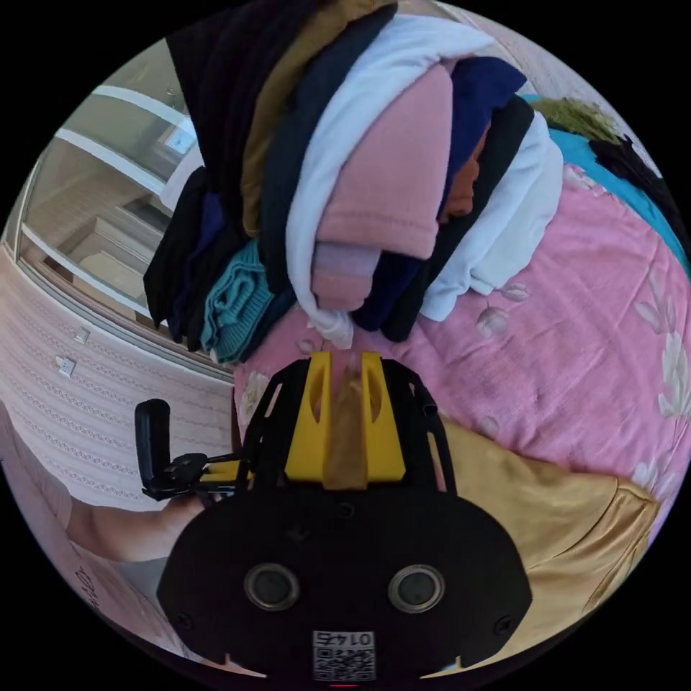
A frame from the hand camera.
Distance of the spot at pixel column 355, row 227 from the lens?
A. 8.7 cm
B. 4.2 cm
A
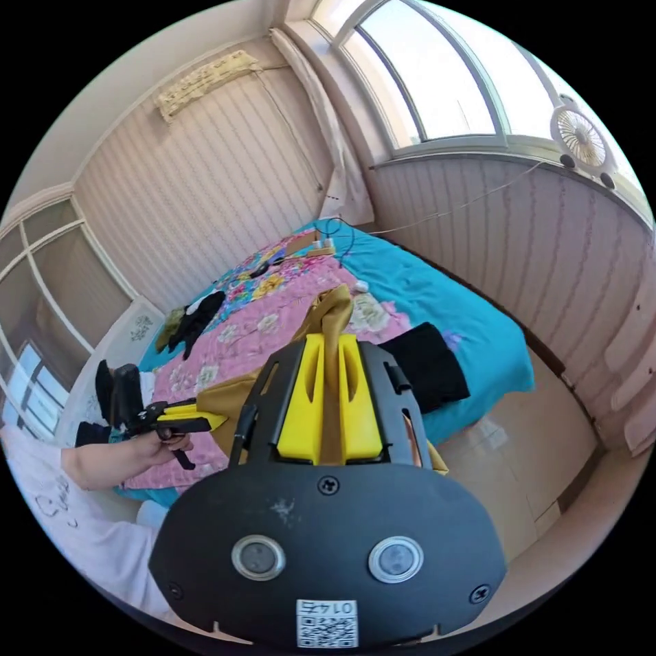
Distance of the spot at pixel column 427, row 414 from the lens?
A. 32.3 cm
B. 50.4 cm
A
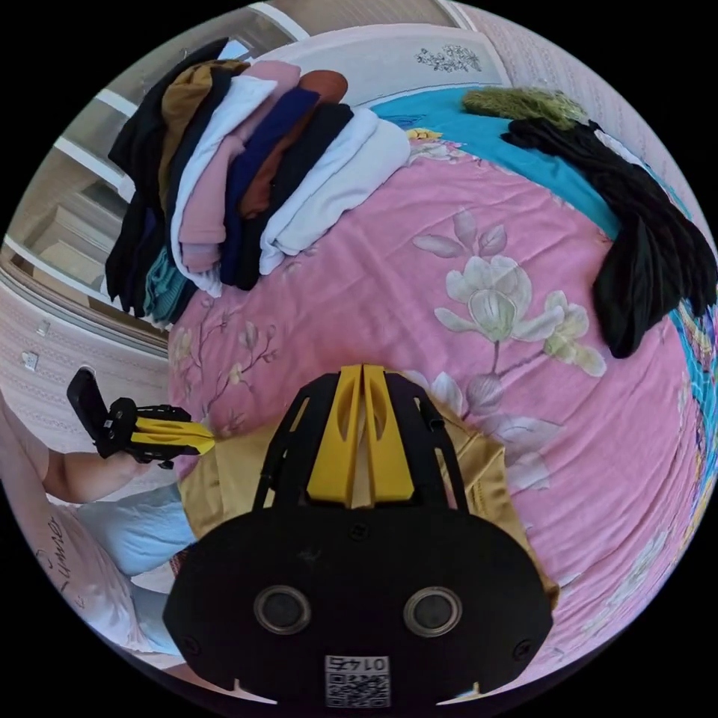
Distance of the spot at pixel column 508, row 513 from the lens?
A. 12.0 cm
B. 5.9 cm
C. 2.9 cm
A
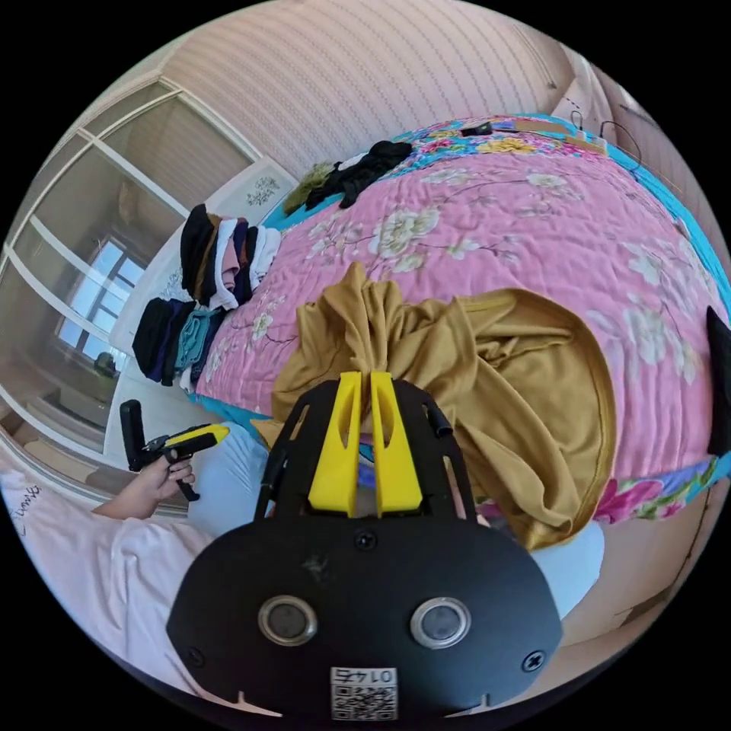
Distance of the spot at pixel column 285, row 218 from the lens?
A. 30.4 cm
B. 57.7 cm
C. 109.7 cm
C
